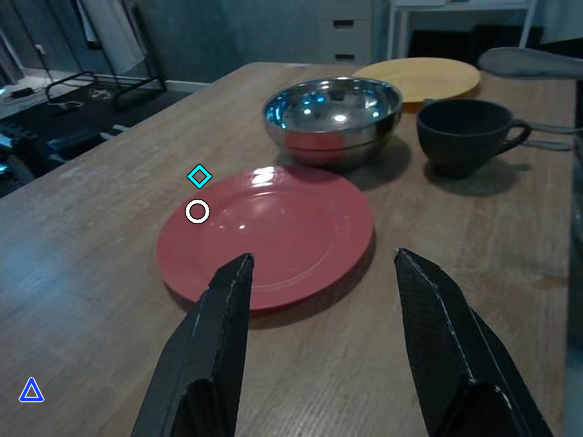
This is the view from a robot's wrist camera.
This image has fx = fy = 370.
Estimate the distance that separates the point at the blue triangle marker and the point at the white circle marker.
Close to 8.0 inches.

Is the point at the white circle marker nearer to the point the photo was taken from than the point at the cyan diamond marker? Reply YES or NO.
YES

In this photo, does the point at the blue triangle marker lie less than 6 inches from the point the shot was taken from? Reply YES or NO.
NO

